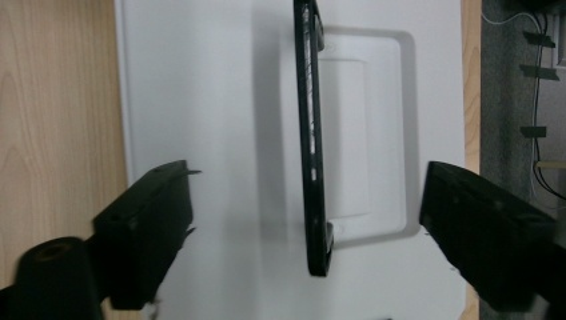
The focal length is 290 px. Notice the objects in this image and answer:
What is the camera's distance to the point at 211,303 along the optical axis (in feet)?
0.419

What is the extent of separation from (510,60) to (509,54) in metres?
0.026

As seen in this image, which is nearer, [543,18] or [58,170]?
[58,170]

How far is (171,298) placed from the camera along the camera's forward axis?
4.52 inches

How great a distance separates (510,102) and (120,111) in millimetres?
1356

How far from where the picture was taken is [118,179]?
0.248 m

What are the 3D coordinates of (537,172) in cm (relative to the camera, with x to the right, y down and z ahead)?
(103.8, 4.8, 116.7)

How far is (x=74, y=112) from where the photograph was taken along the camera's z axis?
0.238m

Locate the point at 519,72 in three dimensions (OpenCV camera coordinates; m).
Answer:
(0.927, -0.343, 1.118)

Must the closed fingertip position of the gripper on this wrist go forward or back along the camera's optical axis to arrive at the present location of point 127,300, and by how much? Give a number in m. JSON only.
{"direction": "back", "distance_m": 0.047}

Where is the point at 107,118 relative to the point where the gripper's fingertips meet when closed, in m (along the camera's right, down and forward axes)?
(-0.156, -0.044, 0.131)

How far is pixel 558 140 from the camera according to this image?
119.0 centimetres

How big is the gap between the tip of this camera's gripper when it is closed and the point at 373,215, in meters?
0.066

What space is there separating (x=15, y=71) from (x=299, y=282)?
269 millimetres

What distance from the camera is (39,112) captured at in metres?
0.232

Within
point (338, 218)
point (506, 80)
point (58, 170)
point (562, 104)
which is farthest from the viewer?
point (562, 104)

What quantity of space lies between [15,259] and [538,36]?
63.59 inches

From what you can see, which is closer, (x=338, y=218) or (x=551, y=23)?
(x=338, y=218)

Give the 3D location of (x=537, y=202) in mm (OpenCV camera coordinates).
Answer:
(1049, 170, 1179)

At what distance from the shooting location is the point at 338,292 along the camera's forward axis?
5.84 inches

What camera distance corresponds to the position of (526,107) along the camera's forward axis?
3.734 feet

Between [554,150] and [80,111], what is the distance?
1603 millimetres

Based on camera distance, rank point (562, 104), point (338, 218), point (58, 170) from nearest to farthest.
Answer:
point (338, 218)
point (58, 170)
point (562, 104)

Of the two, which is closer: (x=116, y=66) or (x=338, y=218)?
(x=338, y=218)

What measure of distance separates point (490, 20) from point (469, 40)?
0.990 metres

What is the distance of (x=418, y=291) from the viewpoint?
0.159 metres

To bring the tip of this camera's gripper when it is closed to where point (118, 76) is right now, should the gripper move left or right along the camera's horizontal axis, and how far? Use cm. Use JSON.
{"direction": "left", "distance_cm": 14.8}
